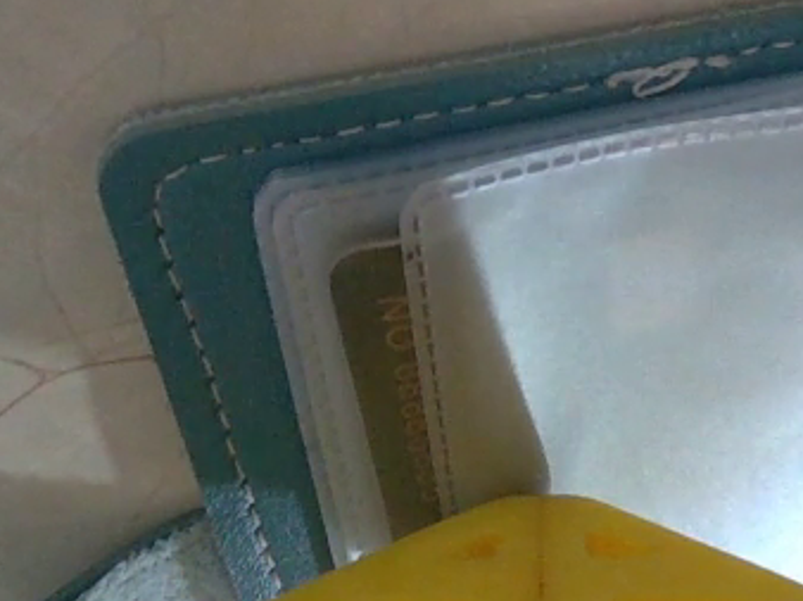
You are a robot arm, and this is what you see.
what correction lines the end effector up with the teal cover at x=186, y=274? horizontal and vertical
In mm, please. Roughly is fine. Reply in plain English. 27 mm left and 36 mm up in the end effector's frame.
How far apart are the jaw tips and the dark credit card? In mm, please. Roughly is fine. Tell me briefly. Close to 28 mm.
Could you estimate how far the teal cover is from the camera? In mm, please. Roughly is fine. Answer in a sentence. Its depth is about 70 mm.
